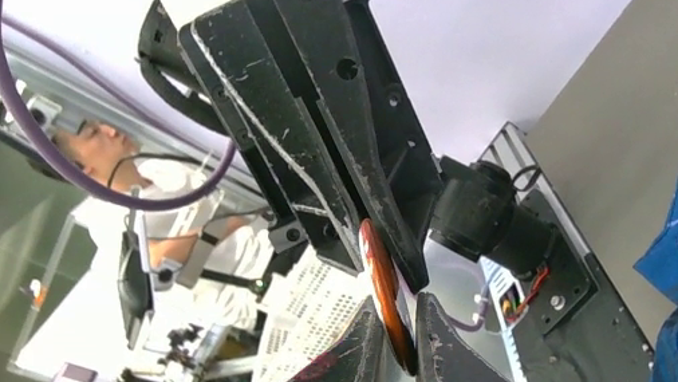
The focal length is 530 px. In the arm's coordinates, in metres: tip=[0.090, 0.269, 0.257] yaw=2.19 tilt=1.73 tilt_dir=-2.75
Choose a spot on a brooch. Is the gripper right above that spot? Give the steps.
Brooch: at (387, 287)
Where the gripper would land: below the picture
Gap right in the picture ≈ 0.010 m
Gap up in the picture ≈ -0.011 m (as if seen from straight overhead; perspective puts the point's pixel above the landing spot)
Picture right, in the arm's axes = (cos(yaw), sin(yaw)) = (cos(2.19), sin(2.19)) = (-0.580, 0.814)
Picture up, in the arm's axes = (-sin(yaw), cos(yaw)) = (-0.814, -0.580)
Move = gap right * picture right + gap up * picture up = 0.010 * (-0.580, 0.814) + (-0.011) * (-0.814, -0.580) = (0.003, 0.015) m
New position = tip + move = (0.090, 0.269) + (0.003, 0.015) = (0.093, 0.284) m
Distance to move = sqrt(0.003^2 + 0.015^2) = 0.015 m
Lined up (within 0.02 m)? 0.015 < 0.02, so yes
